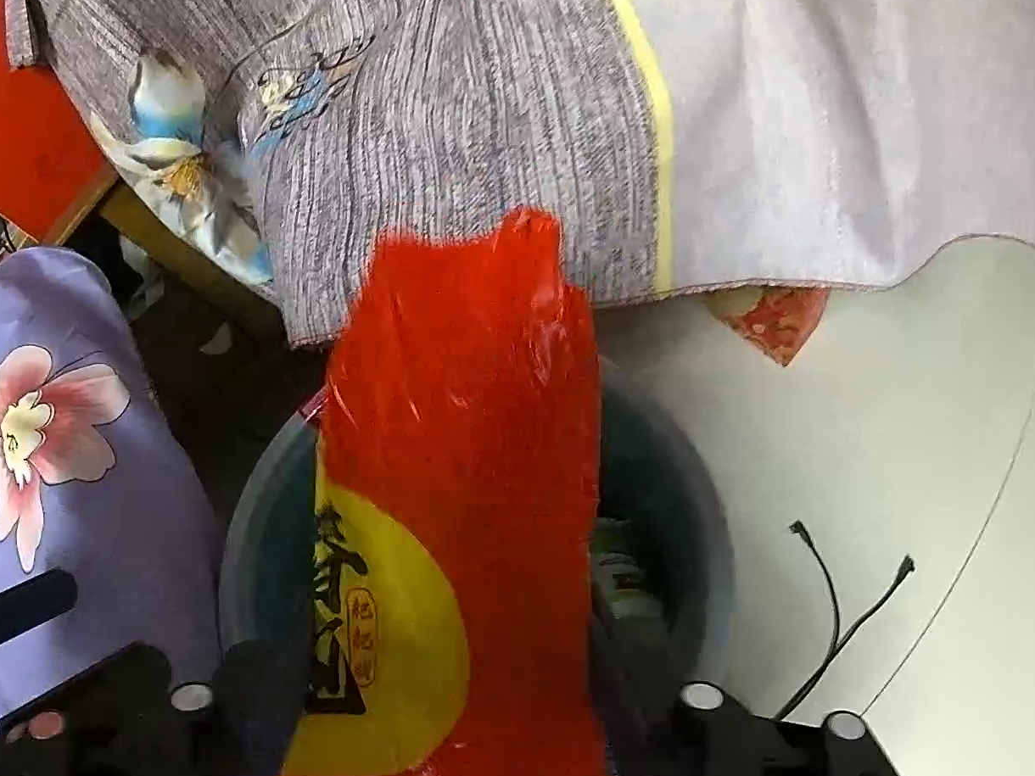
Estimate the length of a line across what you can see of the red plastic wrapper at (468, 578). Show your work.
Actual size ~ 6.0 cm
Edges: (314, 558), (589, 594)
Size in pixels = sqrt((589 - 314)**2 + (594 - 558)**2) = 277 px
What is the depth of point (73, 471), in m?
0.224
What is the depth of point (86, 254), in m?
0.440
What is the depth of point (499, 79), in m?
0.223
